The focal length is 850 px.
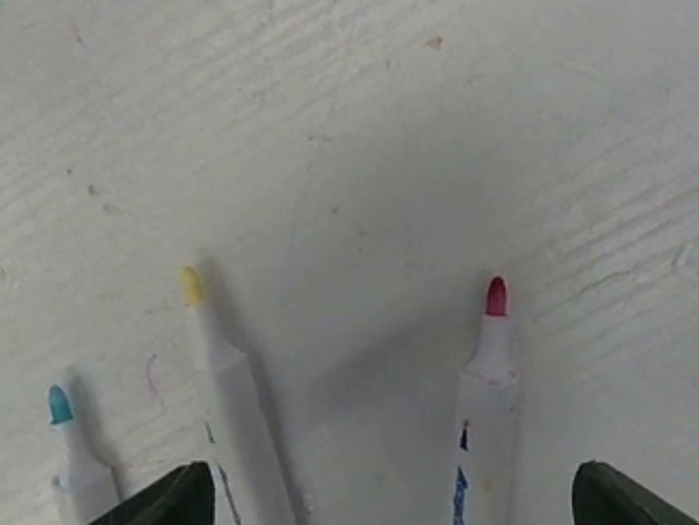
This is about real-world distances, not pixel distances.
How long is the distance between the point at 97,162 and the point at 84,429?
2.25 inches

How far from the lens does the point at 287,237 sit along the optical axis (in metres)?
0.176

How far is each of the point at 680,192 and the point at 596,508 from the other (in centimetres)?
7.5

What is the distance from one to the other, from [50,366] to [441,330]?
0.084 meters

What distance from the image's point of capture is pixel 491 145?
171 mm

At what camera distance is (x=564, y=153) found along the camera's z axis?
17.1 centimetres

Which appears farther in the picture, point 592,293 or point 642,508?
point 592,293

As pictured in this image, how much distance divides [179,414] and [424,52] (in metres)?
0.091

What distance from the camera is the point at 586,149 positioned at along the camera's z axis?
0.560ft

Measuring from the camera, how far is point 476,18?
0.550ft

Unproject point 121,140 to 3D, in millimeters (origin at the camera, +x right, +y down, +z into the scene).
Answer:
(-45, -24, 174)

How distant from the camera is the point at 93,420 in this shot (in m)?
0.184

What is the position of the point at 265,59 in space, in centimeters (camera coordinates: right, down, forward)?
(-1.6, -3.9, 17.0)

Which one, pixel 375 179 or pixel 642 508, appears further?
pixel 375 179

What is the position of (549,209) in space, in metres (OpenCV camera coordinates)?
(0.041, -0.011, 0.173)

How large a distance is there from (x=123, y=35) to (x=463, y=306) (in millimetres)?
86

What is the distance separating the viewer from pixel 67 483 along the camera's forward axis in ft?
0.589

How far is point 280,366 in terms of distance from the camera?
0.180 m

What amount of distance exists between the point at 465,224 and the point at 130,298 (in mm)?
71

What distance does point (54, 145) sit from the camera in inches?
6.87
